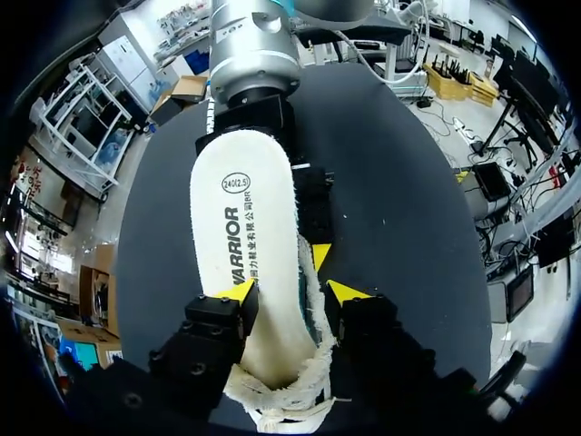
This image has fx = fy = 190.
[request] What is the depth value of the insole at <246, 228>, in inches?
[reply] 4 in
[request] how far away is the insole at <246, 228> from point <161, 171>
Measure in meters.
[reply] 0.40 m
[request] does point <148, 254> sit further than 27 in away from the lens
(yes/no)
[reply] no
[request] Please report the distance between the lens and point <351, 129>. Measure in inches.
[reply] 11 in
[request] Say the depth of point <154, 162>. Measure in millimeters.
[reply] 392 mm
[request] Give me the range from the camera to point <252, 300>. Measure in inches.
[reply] 4 in
